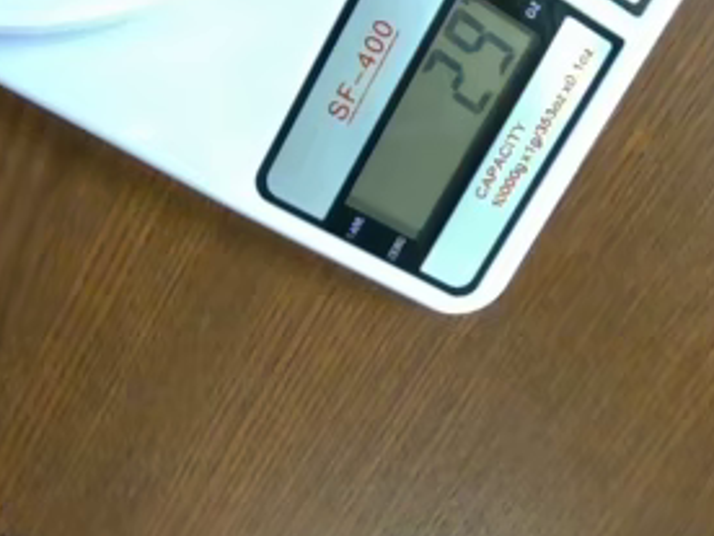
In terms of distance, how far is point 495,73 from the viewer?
181 mm

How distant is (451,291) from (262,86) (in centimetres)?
6.1

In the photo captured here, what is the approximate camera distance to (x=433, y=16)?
177 millimetres

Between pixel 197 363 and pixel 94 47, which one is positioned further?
pixel 197 363

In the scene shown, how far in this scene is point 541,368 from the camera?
215 mm

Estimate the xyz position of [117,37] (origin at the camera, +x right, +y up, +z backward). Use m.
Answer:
(-0.047, 0.046, -0.178)

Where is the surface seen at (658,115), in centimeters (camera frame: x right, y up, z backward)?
(7.3, 3.7, -19.8)

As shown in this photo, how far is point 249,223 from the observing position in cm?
21.2

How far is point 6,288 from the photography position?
0.220m

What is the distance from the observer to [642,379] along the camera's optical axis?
21.4cm

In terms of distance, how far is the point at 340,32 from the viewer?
17.8 centimetres

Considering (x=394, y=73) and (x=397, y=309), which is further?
(x=397, y=309)

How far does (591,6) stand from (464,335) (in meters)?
0.085

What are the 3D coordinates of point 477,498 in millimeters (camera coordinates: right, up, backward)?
(33, -63, -225)

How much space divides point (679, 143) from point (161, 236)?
12.9cm

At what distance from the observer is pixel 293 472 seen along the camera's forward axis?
0.227 m

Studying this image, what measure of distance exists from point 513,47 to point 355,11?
1.35 inches

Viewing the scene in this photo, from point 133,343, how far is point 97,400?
19mm

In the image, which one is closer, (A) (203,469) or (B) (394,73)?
(B) (394,73)

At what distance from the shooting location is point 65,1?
0.168 meters
